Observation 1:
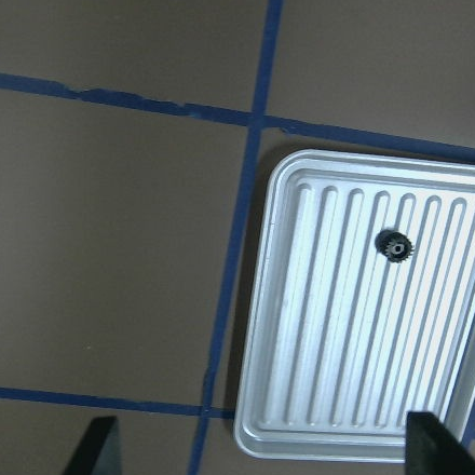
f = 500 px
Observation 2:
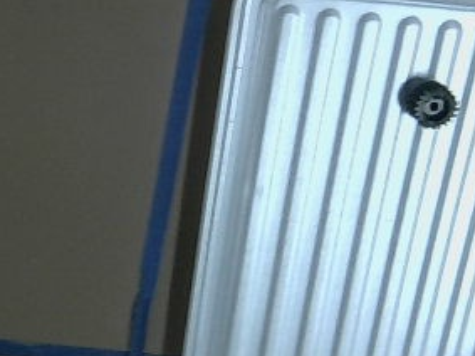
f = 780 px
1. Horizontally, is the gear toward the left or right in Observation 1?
Right
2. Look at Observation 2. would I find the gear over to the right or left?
Right
